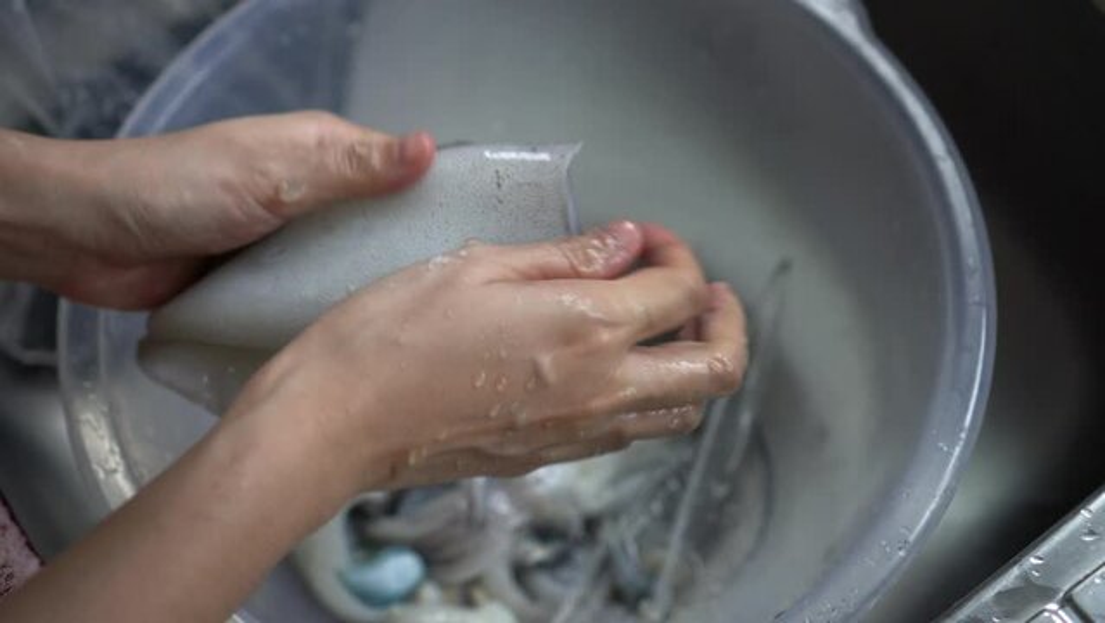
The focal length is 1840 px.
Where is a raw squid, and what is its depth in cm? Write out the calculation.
Pixel: (350, 260)
Edge pixels: (142, 364), (578, 149)
Span in pixels = sqrt((578 - 142)^2 + (364 - 149)^2) = 486 px
Real span ≈ 15.5 cm
Distance = focal length * real span / span in pixels = 1840 * 15.5 / 486 = 58.7 cm
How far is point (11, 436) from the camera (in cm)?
71.5
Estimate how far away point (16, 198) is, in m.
0.578
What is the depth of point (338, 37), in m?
0.696
